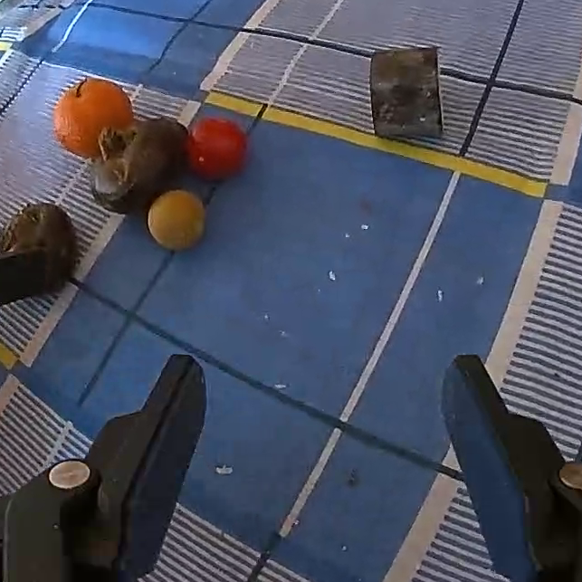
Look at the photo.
Query: To help someone find the small orange fruit at (96, 106), should I tell them to look right of the red fruit at (216, 143) in the image?
Result: no
Query: If the image is rotated 180 degrees, which side of the red fruit at (216, 143) does the small orange fruit at (96, 106) end up on: left or right?
Result: right
Query: If the robot turned its wrist camera as little as possible so that the small tan round fruit at (176, 216) just slipped out of view, would it turn left or right?
Result: right
